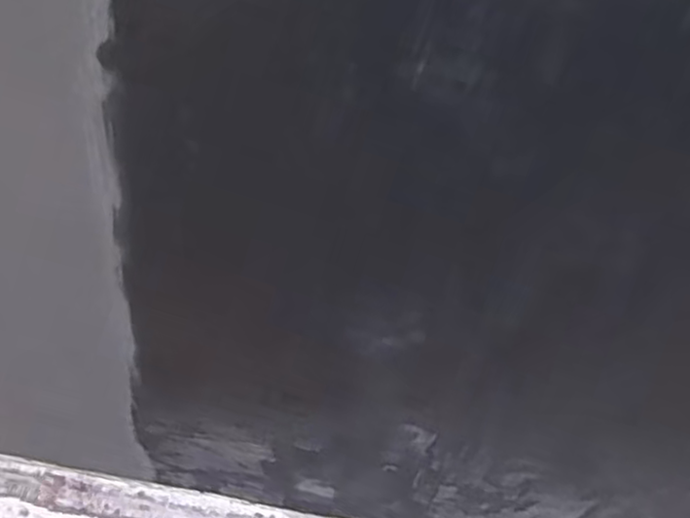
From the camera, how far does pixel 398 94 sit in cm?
29.5

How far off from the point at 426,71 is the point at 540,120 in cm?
5.0

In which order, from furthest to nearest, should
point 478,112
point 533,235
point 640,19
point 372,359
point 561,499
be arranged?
point 561,499, point 372,359, point 533,235, point 478,112, point 640,19

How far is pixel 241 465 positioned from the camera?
2.178 ft

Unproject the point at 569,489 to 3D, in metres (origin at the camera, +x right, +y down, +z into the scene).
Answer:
(0.172, 0.182, 0.611)

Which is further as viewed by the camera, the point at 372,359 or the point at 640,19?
the point at 372,359

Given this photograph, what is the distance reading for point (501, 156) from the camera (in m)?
0.321

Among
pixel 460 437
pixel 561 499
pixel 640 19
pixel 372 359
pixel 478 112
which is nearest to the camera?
pixel 640 19

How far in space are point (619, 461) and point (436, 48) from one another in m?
0.397

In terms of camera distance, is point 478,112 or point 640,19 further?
point 478,112

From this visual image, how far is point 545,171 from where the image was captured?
32.2cm

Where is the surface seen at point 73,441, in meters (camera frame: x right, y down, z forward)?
(-0.284, 0.191, 0.728)

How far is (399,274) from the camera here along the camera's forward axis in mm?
398

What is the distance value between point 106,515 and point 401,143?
1.862 feet

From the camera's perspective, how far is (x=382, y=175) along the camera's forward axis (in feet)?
1.102

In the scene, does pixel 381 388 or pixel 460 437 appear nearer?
pixel 381 388

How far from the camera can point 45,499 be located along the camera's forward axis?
2.335 feet

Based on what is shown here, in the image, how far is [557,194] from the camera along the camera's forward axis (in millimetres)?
335

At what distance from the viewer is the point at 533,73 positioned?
11.13 inches

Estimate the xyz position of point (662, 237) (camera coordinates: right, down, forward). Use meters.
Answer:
(0.133, -0.009, 0.343)

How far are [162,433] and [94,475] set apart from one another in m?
0.188

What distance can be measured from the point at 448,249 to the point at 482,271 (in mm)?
24

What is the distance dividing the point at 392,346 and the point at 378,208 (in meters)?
0.125
